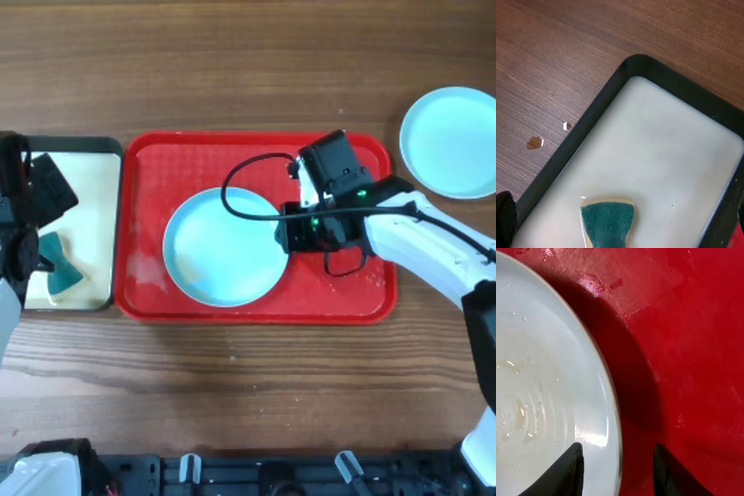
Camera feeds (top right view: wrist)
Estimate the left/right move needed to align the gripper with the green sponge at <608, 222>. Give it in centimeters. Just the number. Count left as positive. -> 2.0
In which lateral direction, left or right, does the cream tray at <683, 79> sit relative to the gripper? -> right
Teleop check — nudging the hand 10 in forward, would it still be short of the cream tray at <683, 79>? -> No.
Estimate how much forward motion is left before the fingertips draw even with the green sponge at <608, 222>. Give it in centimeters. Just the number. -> 9.7
